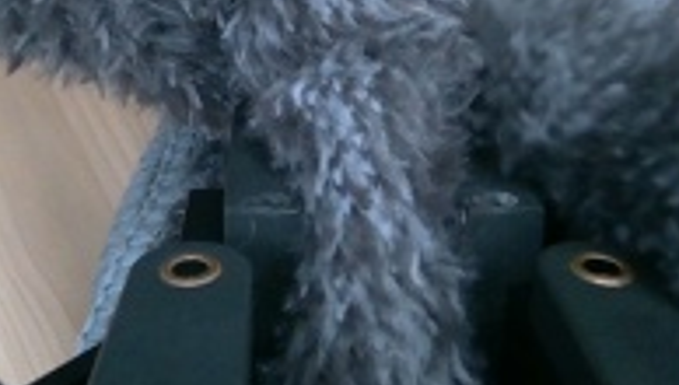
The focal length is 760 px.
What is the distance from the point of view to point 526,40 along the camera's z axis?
0.282ft

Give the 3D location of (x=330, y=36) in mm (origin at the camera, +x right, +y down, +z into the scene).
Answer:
(-1, -17, 84)

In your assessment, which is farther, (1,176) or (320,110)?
(1,176)

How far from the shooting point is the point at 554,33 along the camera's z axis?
0.278 ft

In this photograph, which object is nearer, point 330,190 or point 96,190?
point 330,190

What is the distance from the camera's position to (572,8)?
0.085 m

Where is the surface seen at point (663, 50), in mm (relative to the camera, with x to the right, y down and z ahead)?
(33, -15, 78)

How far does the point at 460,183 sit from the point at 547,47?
18 mm

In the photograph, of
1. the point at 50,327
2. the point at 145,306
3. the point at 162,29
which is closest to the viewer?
the point at 145,306

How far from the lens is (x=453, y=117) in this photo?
0.086 m

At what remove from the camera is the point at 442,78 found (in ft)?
0.281

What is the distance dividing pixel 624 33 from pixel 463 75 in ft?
0.057

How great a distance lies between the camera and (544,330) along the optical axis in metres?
0.072

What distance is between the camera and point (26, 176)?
18.6 cm

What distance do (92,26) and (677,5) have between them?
6.9 cm

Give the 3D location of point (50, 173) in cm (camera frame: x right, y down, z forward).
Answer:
(-7.3, -0.5, 18.7)

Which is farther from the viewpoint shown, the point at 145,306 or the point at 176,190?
the point at 176,190

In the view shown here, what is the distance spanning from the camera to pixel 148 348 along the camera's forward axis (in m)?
0.062

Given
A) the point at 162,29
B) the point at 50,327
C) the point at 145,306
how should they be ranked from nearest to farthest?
the point at 145,306
the point at 162,29
the point at 50,327

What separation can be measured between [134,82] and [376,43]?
0.117 ft

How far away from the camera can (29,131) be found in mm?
189
